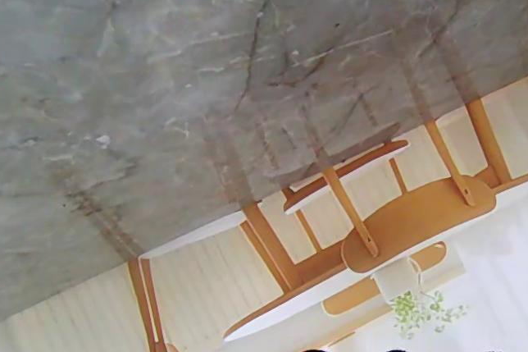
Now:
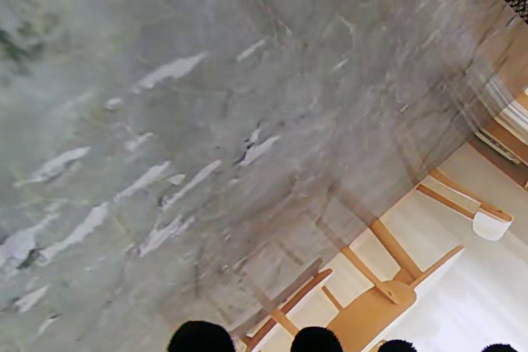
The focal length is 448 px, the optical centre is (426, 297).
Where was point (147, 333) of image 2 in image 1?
[170, 110]
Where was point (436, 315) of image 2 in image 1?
[512, 234]
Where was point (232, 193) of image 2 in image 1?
out of view
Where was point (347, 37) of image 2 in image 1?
out of view
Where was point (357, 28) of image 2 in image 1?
out of view
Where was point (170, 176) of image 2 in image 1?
out of view
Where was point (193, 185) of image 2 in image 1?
out of view
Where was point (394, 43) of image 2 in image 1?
out of view
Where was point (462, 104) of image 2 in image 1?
out of view
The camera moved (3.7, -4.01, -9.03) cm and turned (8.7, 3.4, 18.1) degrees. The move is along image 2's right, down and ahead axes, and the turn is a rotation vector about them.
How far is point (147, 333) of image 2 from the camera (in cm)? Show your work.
In image 1: (170, 110)
Lens distortion: small
Without the rotation = (170, 110) rotated by (-8.7, -3.4, -18.1) degrees = (108, 270)
Disparity in y = 270 - 333 = -63 px
Pixels from centre = 270 - 297 = -27 px
Depth = (focal length * move down - pixels from centre * move ahead) / disparity = (448 * (-4.01) - (-27) * (-9.03)) / (-63) = (-1796.48 - 243.81) / (-63) = -2040.29 / (-63) = 32.4 cm
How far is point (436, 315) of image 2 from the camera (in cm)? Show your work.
In image 1: (512, 234)
Lens distortion: small
Without the rotation = (512, 234) rotated by (-8.7, -3.4, -18.1) degrees = (471, 283)
Disparity in x = 471 - 436 = 35 px
Pixels from centre = 471 - 426 = 45 px
Depth = (focal length * move right - pixels from centre * move ahead) / disparity = (448 * 3.7 - 45 * (-9.03)) / 35 = (1657.6 - (-406.35)) / 35 = 2063.95 / 35 = 59.0 cm
